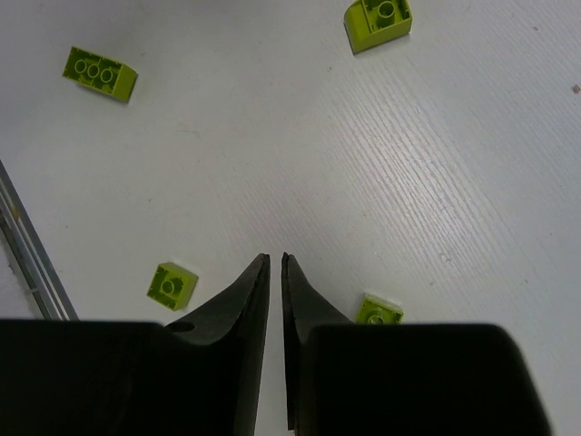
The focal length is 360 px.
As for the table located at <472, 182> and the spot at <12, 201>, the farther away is the spot at <12, 201>.
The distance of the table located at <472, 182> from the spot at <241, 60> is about 22.7 centimeters.
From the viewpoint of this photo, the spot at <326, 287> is 30.4 centimeters away.
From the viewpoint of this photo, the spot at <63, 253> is 36.9 centimeters away.
